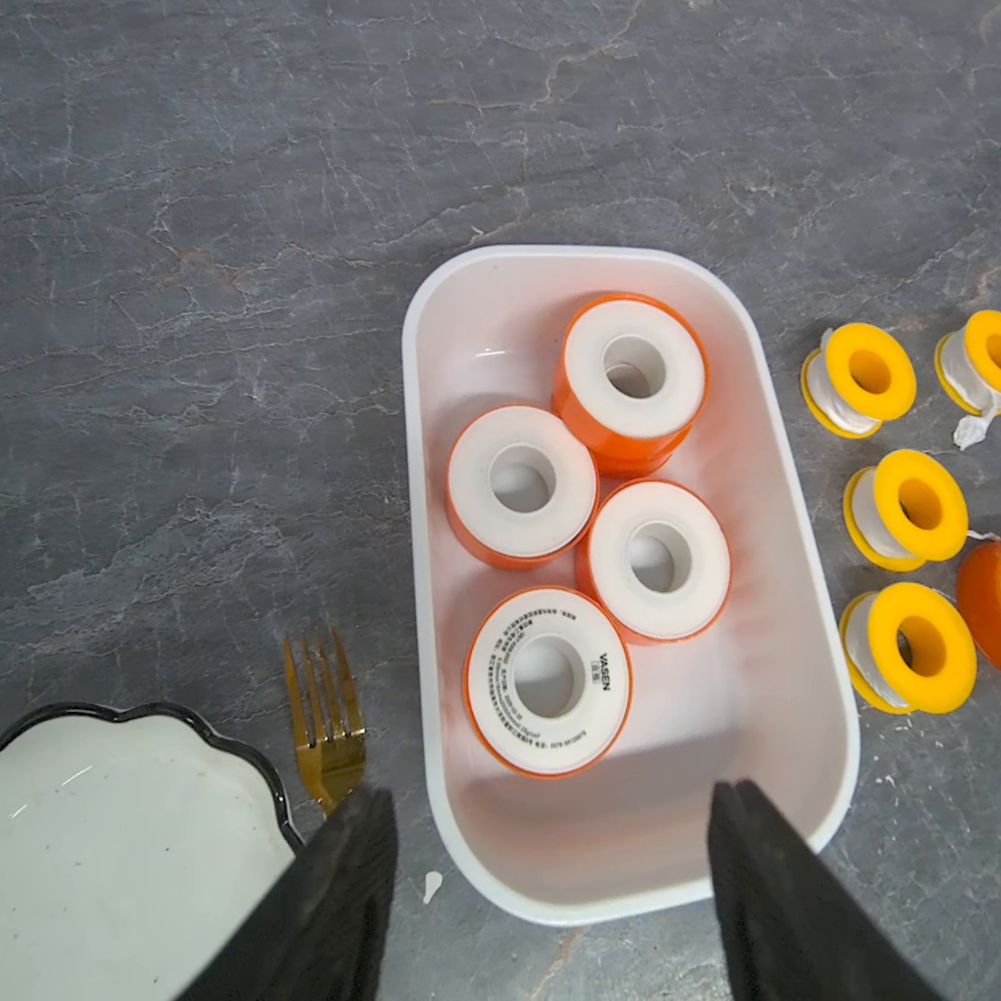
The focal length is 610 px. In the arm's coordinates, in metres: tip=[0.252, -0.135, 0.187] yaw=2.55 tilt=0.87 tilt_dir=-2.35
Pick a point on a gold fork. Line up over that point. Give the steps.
Gold fork: at (323, 726)
Spot straight below the gripper: (459, 752)
Gap right in the picture ≈ -0.056 m
Gap up in the picture ≈ 0.010 m
Picture right, in the arm's axes = (cos(yaw), sin(yaw)) = (cos(2.55), sin(2.55)) = (-0.830, 0.558)
Picture up, in the arm's axes = (-sin(yaw), cos(yaw)) = (-0.558, -0.830)
Move = gap right * picture right + gap up * picture up = -0.056 * (-0.830, 0.558) + 0.010 * (-0.558, -0.830) = (0.041, -0.040) m
New position = tip + move = (0.252, -0.135) + (0.041, -0.040) = (0.293, -0.175) m
Distance to move = sqrt(0.041^2 + (-0.040)^2) = 0.057 m
Lined up to begin with (within 0.02 m)? 0.057 >= 0.02, so no
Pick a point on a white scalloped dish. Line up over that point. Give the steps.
White scalloped dish: at (81, 855)
Spot straight below the gripper: (459, 752)
Gap right in the picture ≈ -0.132 m
Gap up in the picture ≈ -0.031 m
Picture right, in the arm's axes = (cos(yaw), sin(yaw)) = (cos(2.55), sin(2.55)) = (-0.830, 0.558)
Picture up, in the arm's axes = (-sin(yaw), cos(yaw)) = (-0.558, -0.830)
Move = gap right * picture right + gap up * picture up = -0.132 * (-0.830, 0.558) + (-0.031) * (-0.558, -0.830) = (0.127, -0.048) m
New position = tip + move = (0.252, -0.135) + (0.127, -0.048) = (0.379, -0.183) m
Distance to move = sqrt(0.127^2 + (-0.048)^2) = 0.136 m
Lined up to begin with (within 0.02 m)? 0.136 >= 0.02, so no
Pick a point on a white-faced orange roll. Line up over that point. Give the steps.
White-faced orange roll: at (631, 364)
Spot straight below the gripper: (459, 752)
Gap right in the picture ≈ 0.071 m
Gap up in the picture ≈ 0.162 m
Picture right, in the arm's axes = (cos(yaw), sin(yaw)) = (cos(2.55), sin(2.55)) = (-0.830, 0.558)
Picture up, in the arm's axes = (-sin(yaw), cos(yaw)) = (-0.558, -0.830)
Move = gap right * picture right + gap up * picture up = 0.071 * (-0.830, 0.558) + 0.162 * (-0.558, -0.830) = (-0.149, -0.095) m
New position = tip + move = (0.252, -0.135) + (-0.149, -0.095) = (0.103, -0.230) m
Distance to move = sqrt((-0.149)^2 + (-0.095)^2) = 0.177 m
Lined up to begin with (within 0.02 m)? 0.177 >= 0.02, so no
